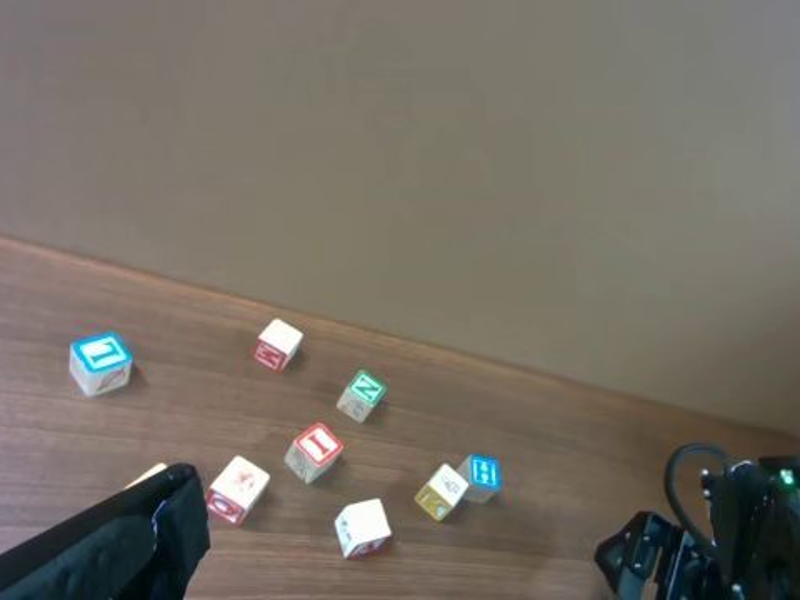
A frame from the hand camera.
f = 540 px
Give the distance from the end effector fingertips to the yellow-faced cube at pixel (442, 492). Reply in plain English. roughly 0.392 metres
In gripper-forward terms, how far away is the shell-and-W cube at pixel (100, 359) from the tips? Reply in plain English. About 0.267 metres along the axis.
Which way should I jog the tool to line it up with the shell-and-W cube at pixel (100, 359), left or right? Reply in plain English. Easy: left.
